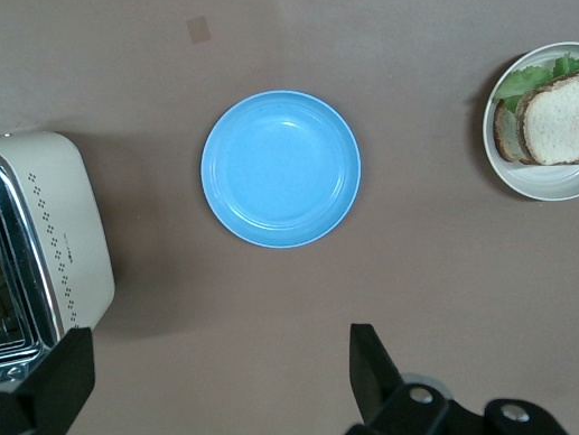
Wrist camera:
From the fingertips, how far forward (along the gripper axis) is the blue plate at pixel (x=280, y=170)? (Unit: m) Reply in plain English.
0.397 meters ahead.
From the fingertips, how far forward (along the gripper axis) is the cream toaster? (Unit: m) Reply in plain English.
0.264 meters ahead.
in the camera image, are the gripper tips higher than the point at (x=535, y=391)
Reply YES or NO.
YES.
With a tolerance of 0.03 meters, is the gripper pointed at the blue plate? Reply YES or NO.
NO
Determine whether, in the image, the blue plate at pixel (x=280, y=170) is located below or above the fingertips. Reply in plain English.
The blue plate at pixel (x=280, y=170) appears above the fingertips in the image.
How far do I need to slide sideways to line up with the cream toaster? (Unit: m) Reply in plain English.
Around 0.183 meters to the left.
